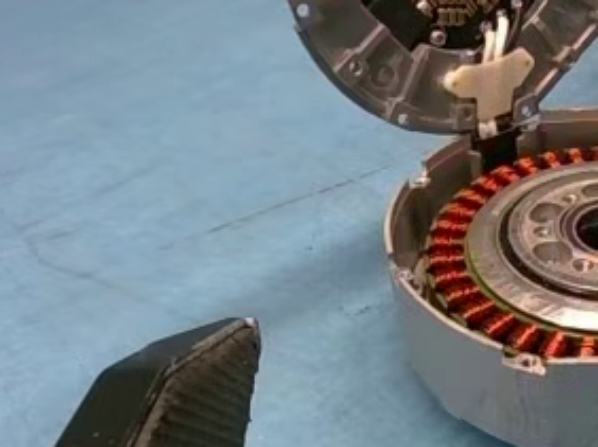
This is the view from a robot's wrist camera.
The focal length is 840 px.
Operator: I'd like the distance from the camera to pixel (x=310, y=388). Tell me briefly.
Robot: Pixel (x=310, y=388) has a depth from the camera of 189 mm.
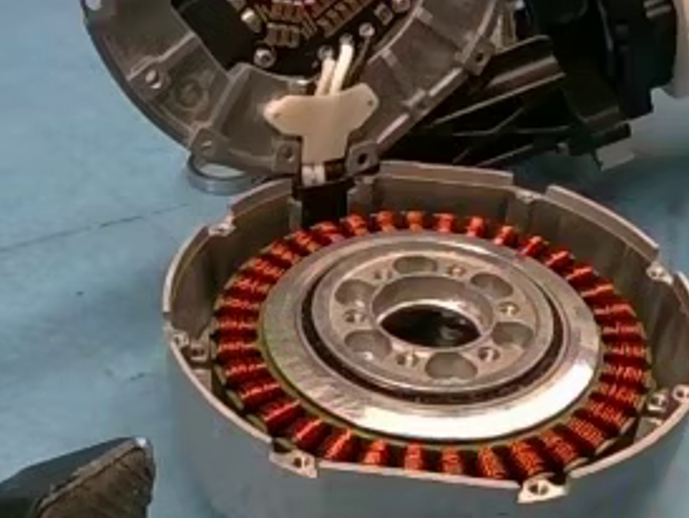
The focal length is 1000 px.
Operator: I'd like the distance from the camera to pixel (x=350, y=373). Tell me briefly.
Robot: Pixel (x=350, y=373) has a depth from the camera of 164 mm.
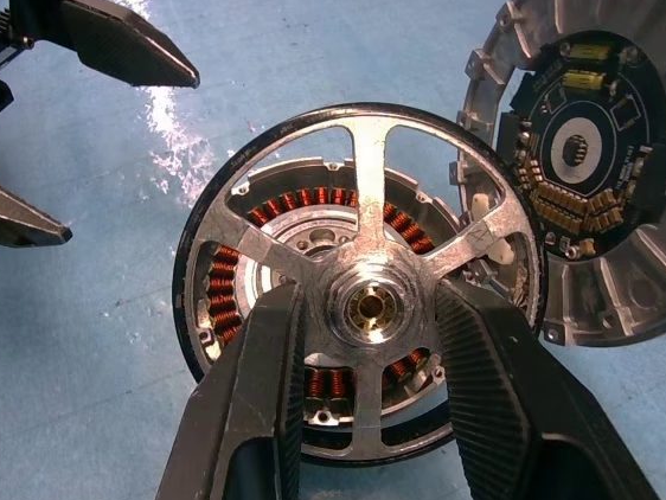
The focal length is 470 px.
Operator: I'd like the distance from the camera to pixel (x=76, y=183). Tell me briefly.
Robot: Pixel (x=76, y=183) has a depth from the camera of 210 mm.
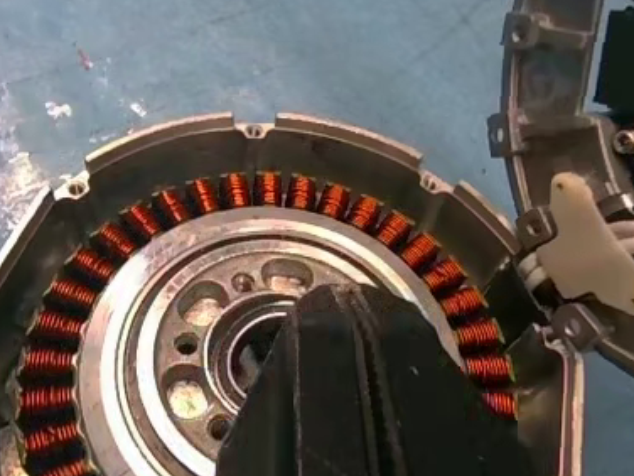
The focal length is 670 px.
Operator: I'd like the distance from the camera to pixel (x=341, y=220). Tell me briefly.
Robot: Pixel (x=341, y=220) has a depth from the camera of 128 mm.
